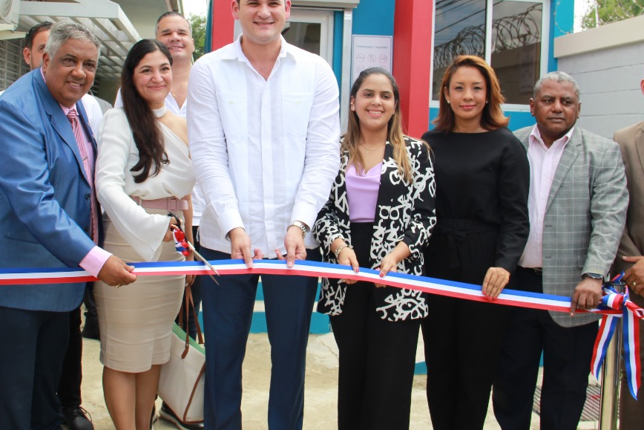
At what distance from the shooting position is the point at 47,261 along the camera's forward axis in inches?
110

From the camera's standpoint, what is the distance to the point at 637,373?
2922 millimetres

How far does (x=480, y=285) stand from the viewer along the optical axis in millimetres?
2995

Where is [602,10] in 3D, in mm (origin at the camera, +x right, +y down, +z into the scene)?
(3238, -2373, 7918)

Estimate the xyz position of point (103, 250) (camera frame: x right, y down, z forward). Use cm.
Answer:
(-87, 14, 265)

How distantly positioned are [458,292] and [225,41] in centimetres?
436

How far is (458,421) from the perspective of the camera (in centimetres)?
310

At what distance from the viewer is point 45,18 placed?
7125 mm

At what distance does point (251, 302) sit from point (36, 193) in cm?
105

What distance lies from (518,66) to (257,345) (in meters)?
5.15

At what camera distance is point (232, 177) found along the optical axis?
289 cm

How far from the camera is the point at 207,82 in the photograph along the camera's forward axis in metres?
2.90

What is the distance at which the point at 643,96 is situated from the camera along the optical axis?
673 centimetres

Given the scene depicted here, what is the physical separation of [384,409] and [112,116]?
1.72 m

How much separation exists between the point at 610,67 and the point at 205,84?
555 cm

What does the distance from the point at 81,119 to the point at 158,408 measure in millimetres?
1894

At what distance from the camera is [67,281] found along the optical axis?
108 inches

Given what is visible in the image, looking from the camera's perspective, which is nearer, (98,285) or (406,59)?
(98,285)

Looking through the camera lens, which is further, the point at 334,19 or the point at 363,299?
the point at 334,19

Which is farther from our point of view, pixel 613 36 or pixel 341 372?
pixel 613 36

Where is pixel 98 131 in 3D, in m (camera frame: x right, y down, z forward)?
(-1.01, -0.38, 2.98)
